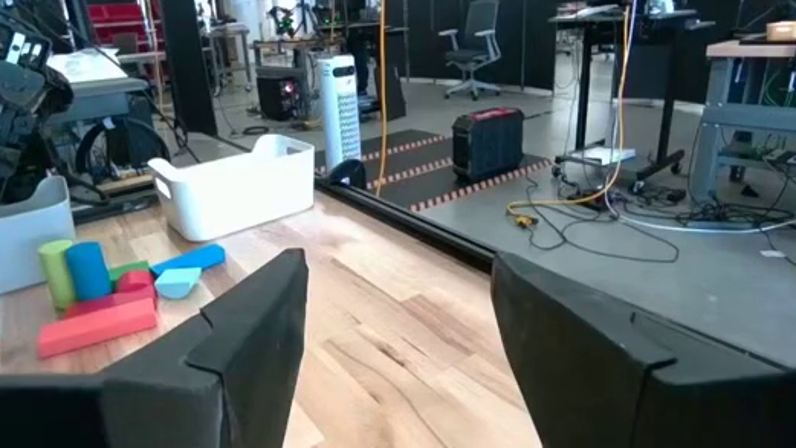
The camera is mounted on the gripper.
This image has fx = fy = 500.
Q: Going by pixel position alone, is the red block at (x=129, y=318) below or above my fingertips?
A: below
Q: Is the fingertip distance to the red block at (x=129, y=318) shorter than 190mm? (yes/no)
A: no
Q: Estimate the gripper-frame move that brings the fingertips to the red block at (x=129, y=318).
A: 206mm left, 200mm down and 261mm forward
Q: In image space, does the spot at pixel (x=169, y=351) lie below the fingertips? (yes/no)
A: yes
